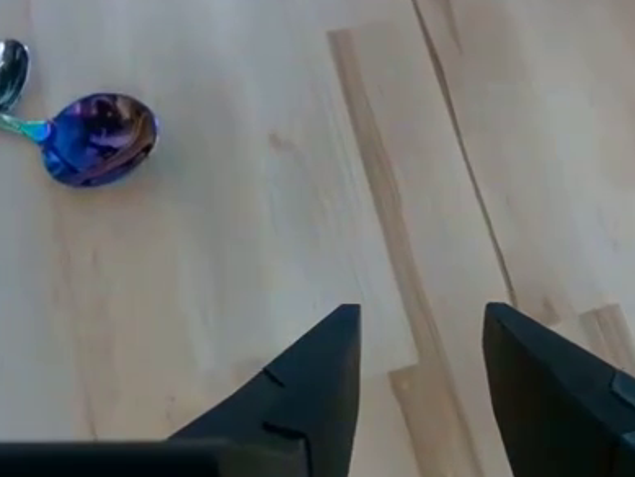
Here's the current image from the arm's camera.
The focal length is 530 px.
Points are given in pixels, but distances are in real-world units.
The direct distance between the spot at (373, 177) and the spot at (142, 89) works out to 0.113m.
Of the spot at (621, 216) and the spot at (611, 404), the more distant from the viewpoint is the spot at (621, 216).
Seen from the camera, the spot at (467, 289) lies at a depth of 0.217m.
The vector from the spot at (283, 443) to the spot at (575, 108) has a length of 0.226m.
